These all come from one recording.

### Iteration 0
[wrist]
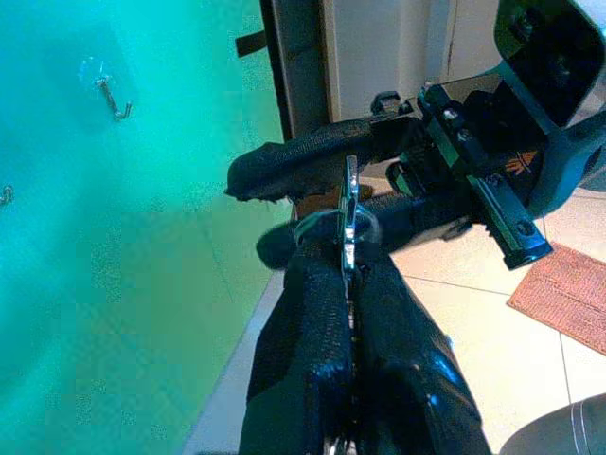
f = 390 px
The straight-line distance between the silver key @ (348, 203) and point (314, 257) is 15 millimeters.

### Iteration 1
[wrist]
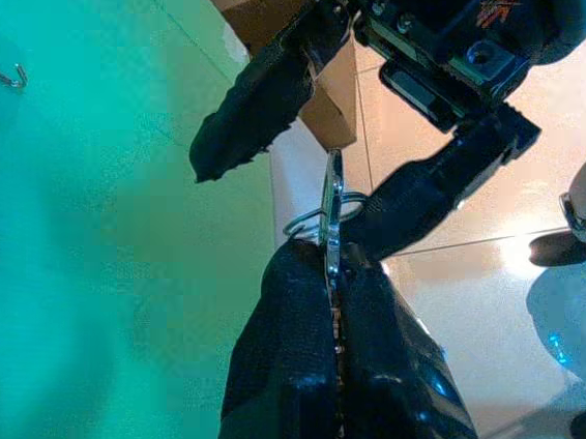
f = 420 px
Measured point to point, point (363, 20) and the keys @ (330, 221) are 88 millimeters apart.
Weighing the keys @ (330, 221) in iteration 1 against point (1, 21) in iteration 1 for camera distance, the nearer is the keys @ (330, 221) in iteration 1.
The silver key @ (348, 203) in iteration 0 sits 85 millimeters from the camera.
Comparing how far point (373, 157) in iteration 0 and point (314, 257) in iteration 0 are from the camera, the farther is point (373, 157) in iteration 0.
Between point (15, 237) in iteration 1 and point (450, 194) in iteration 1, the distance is 201 millimeters.
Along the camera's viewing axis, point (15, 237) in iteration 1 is 204 millimeters out.
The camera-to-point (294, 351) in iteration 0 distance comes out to 62 millimeters.
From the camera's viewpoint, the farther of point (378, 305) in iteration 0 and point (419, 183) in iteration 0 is point (419, 183) in iteration 0.
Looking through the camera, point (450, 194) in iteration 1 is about 128 millimeters away.
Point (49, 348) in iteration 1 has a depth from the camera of 206 millimeters.
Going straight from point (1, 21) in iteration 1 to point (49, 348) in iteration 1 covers 176 millimeters.
